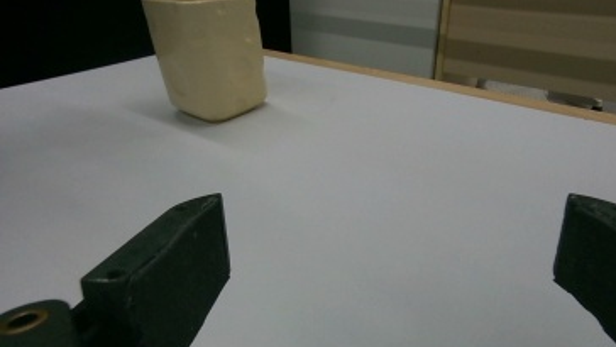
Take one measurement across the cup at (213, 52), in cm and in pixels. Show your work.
True span ≈ 9.9 cm
Edge pixels: (158, 62), (261, 45)
Span in pixels = √((261 − 158)² + (62 − 45)²) = 104 px
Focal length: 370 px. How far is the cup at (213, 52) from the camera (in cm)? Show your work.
Distance = focal length × true span / span in pixels = 370 × 9.9 / 104 = 35.2 cm
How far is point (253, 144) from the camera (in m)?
0.32
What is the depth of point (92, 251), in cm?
21.0
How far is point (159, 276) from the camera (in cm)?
6.5
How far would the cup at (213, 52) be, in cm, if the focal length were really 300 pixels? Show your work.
Distance = focal length × true span / span in pixels = 300 × 9.9 / 104 = 28.6 cm
